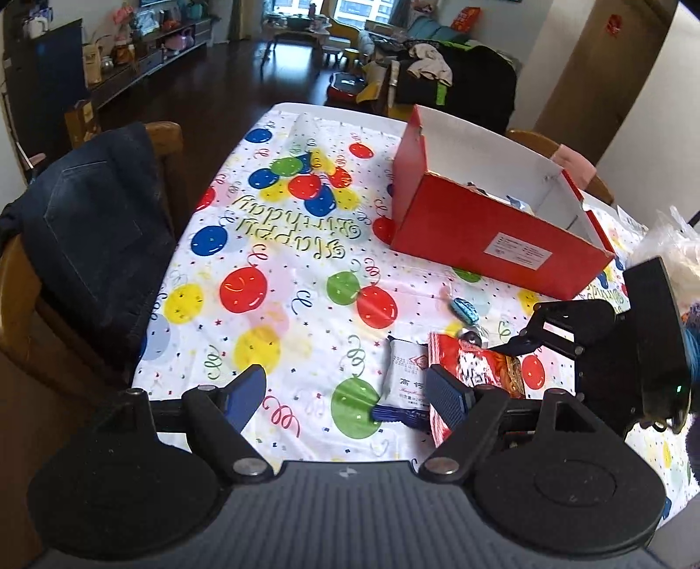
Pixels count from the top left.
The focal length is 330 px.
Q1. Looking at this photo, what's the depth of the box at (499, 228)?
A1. around 0.312 m

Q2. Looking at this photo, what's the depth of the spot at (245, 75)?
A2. around 2.504 m

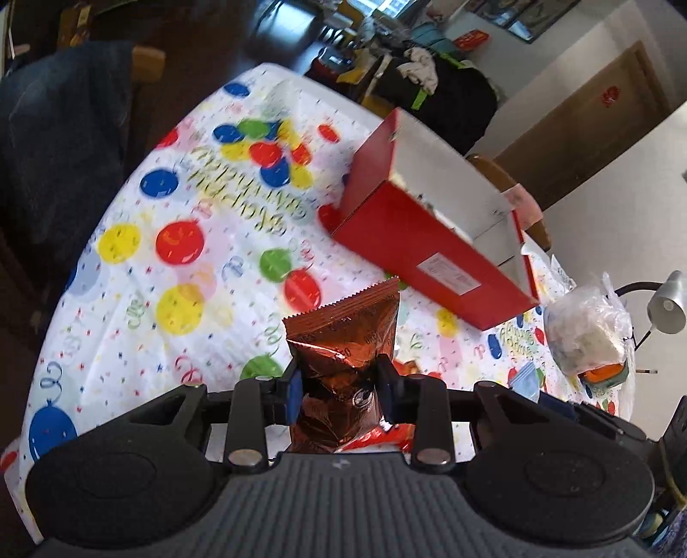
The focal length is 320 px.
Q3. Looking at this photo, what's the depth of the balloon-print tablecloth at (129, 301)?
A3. around 0.217 m

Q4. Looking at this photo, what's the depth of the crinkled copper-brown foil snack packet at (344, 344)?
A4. around 0.135 m

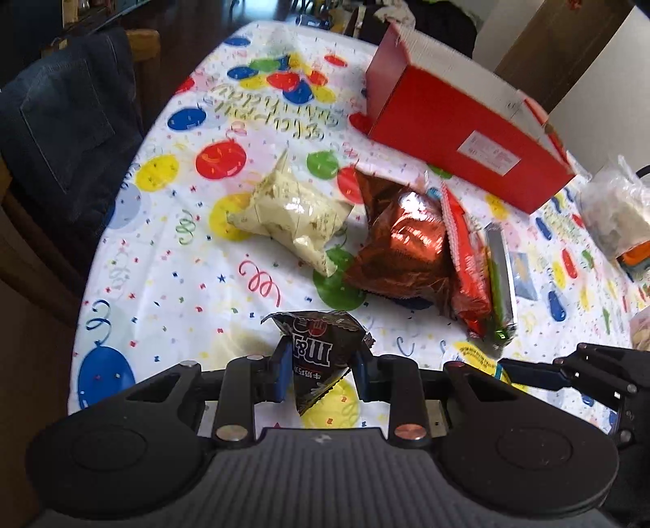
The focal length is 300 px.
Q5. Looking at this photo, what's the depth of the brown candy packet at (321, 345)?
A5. around 0.136 m

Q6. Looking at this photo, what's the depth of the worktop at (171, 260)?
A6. around 0.193 m

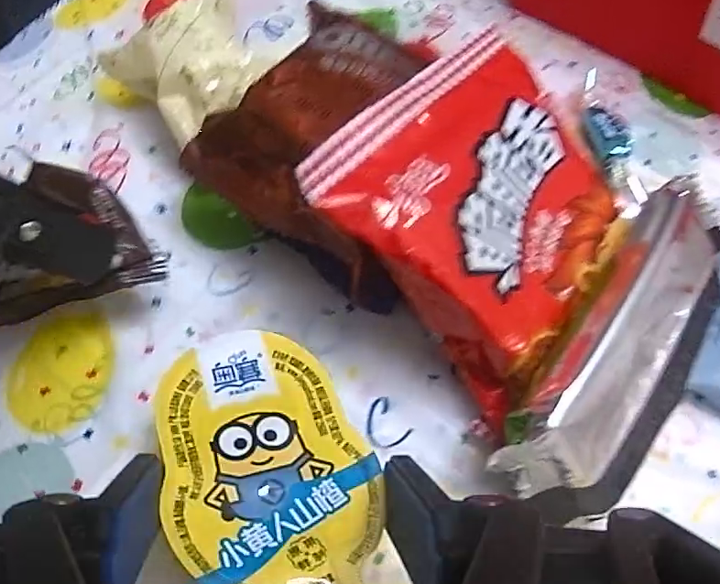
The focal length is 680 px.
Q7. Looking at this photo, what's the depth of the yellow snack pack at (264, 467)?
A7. around 0.145 m

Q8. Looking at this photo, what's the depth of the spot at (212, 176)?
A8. around 0.222 m

